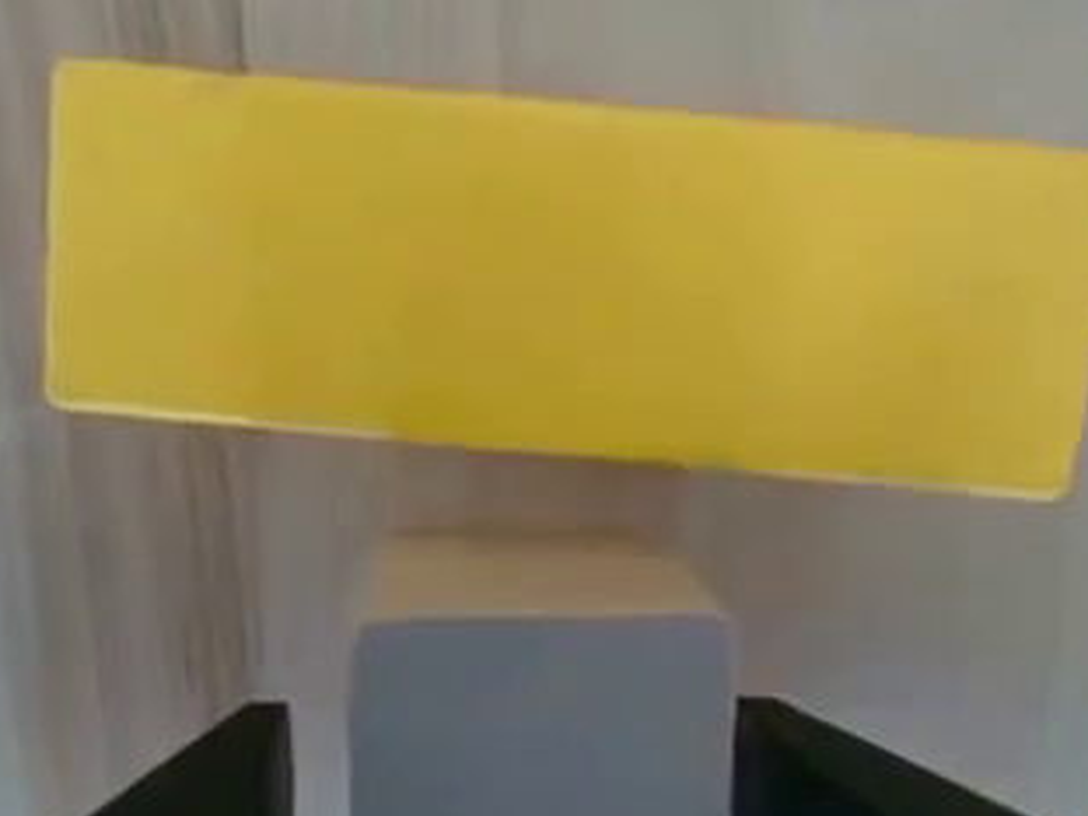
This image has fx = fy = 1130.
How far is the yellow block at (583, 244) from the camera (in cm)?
8.7
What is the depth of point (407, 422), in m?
0.091
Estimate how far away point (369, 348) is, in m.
0.090
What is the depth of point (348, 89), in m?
0.086
